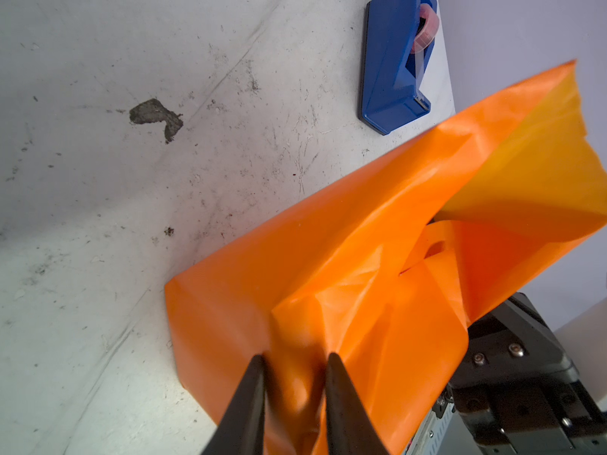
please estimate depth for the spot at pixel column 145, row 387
approx. 6.5 inches
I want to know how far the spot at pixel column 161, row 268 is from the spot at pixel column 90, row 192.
approx. 2.3 inches
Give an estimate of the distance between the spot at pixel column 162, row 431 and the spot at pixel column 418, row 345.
approx. 6.9 inches
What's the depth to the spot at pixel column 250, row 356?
approx. 3.7 inches
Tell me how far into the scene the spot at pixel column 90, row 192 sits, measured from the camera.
approx. 5.8 inches
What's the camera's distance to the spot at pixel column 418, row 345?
approx. 4.8 inches
